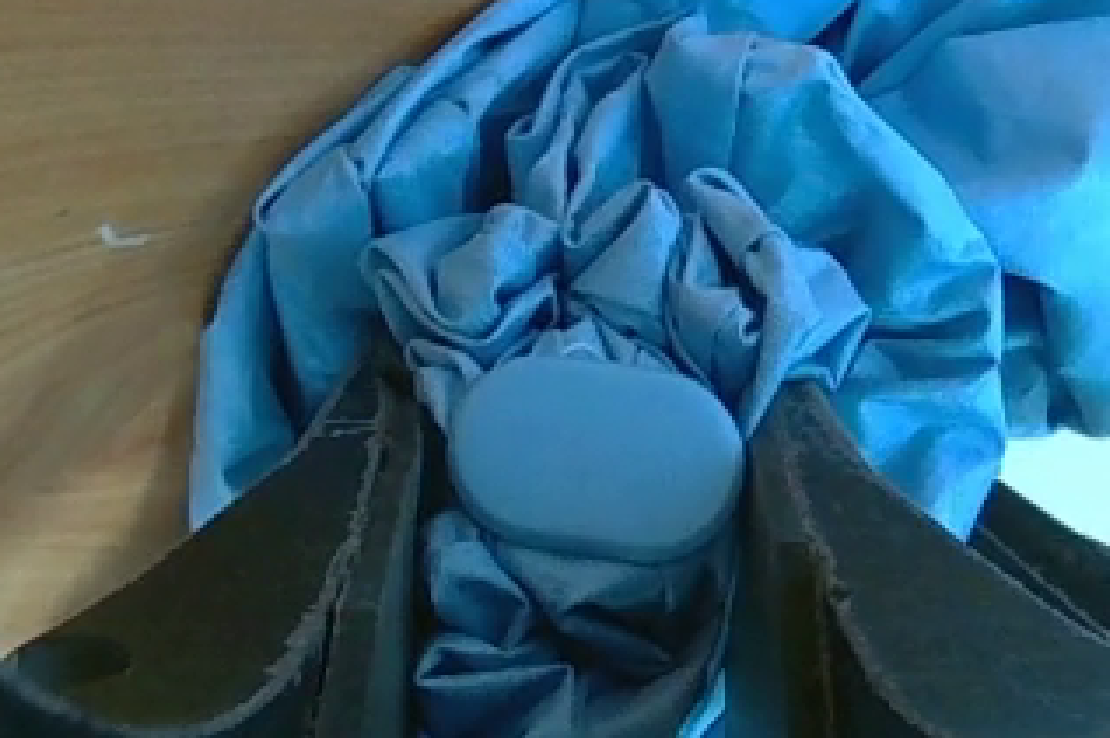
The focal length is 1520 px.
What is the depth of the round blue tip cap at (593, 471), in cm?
11.6
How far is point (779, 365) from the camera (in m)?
0.124
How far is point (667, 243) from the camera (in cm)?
13.2
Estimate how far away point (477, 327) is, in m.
0.125
